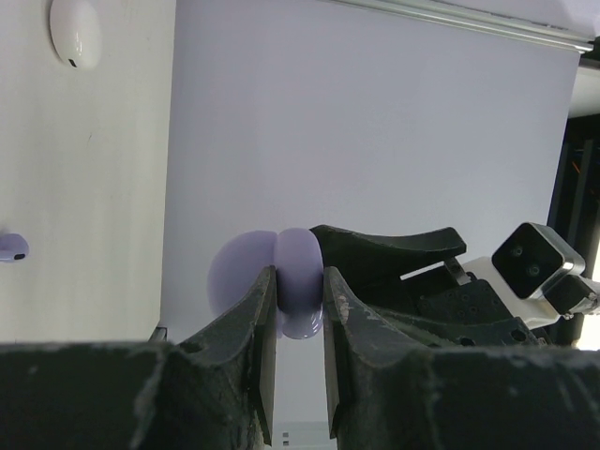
- How far into the scene is the surface at (315, 48), counting from the camera?
- Maybe 74.7 centimetres.
- How much distance separates the camera from the surface at (468, 58)?
- It's 80.6 centimetres away.
- How far off is the surface at (337, 174) from whoever took this picture?
- 79.2 centimetres from the camera.
- Of the surface at (244, 247) and the surface at (63, 282), which has the smaller depth?
- The surface at (244, 247), I think.
- Please report the distance between the lens and the surface at (469, 88).
- The surface at (469, 88) sits about 81.7 centimetres away.
- What is the depth value of the surface at (475, 421)?
- That's 3.0 centimetres.
